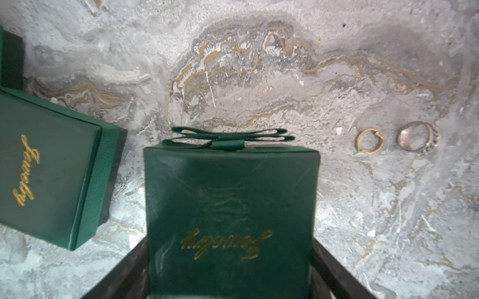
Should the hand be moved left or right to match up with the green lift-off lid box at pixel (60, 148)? Left
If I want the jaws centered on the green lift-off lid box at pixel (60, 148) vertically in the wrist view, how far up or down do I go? 38 mm up
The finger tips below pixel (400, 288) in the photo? No
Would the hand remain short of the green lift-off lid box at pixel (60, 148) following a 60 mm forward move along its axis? No
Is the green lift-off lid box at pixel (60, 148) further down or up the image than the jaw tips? Up
